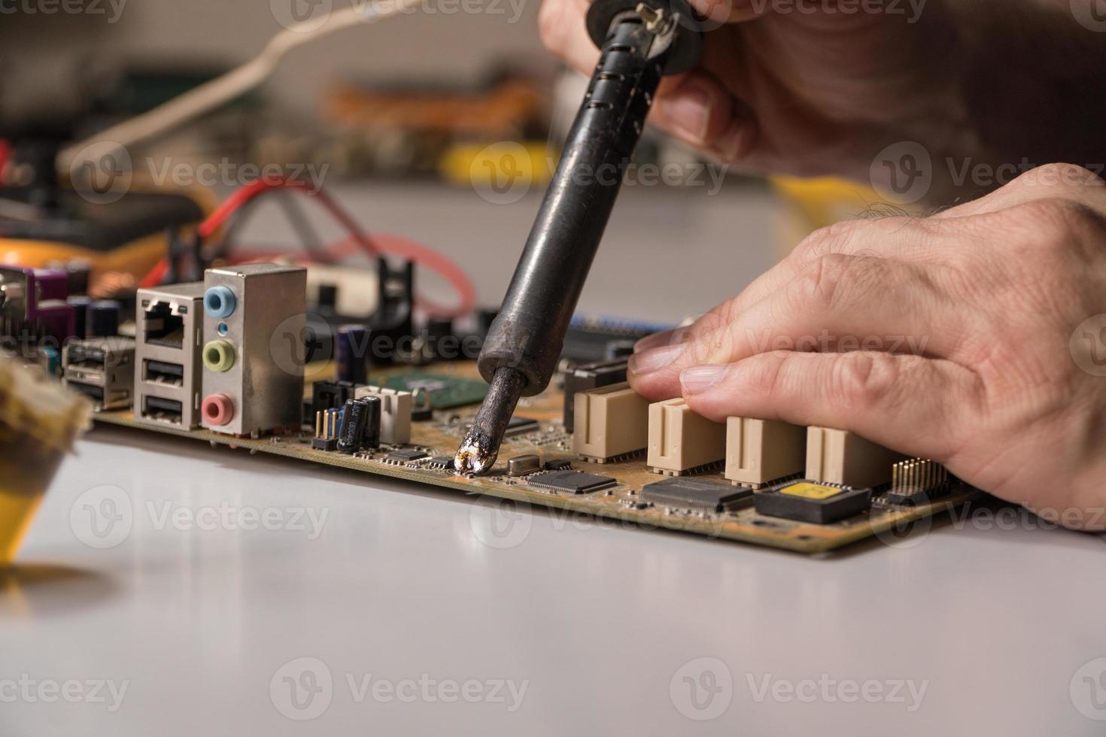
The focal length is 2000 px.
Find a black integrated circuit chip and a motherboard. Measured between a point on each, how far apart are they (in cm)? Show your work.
Black integrated circuit chip: at (694, 494), depth ≈ 38.5 cm
Motherboard: at (580, 474), depth ≈ 39.9 cm
Gap across the image ≈ 2.2 cm
Depth gap = 39.9 − 38.5 = 1.4 cm
Distance = √(gap across the image² + depth gap²) = √(2.2² + 1.4²) = 2.6 cm
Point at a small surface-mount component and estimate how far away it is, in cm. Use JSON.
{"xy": [813, 501], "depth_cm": 37.6}
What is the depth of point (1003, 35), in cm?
53.7
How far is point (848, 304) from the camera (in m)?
0.394
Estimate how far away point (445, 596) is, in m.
0.352
